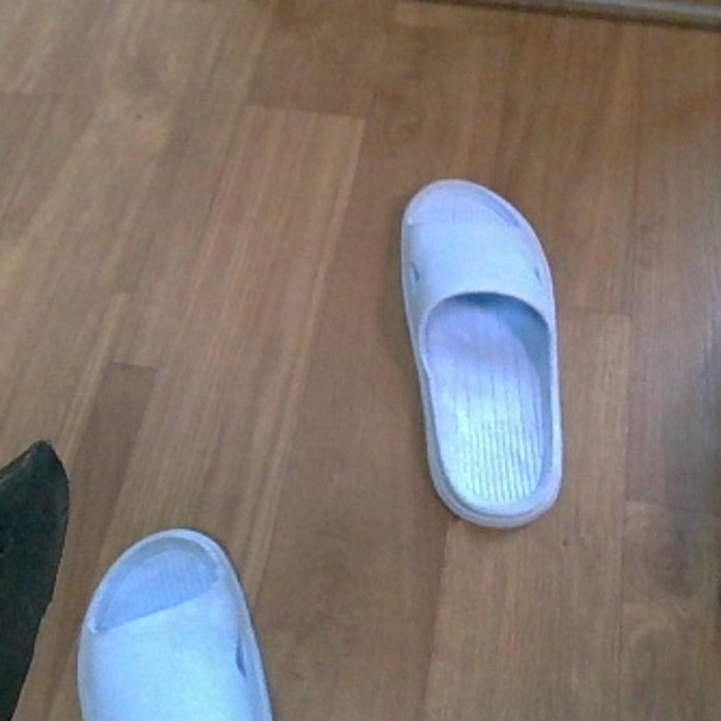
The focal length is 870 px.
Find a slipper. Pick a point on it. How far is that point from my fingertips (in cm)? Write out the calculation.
Where the fingertips would meet: pixel (407, 473), depth ≈ 10.2 cm
Slipper: pixel (454, 329), depth ≈ 57.5 cm
Ahead = object depth - fingertip depth = 57.5 - 10.2 = 47.3 cm
Right of the fingertips ≈ 7.3 cm
Down from the fingertips ≈ 0.4 cm
Straight-line distance = √(ahead² + right² + down²) = √(47.3² + 7.3² + 0.4²) = 47.9 cm
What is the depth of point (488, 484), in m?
0.532
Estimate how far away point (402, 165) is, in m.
0.659
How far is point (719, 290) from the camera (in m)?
0.598
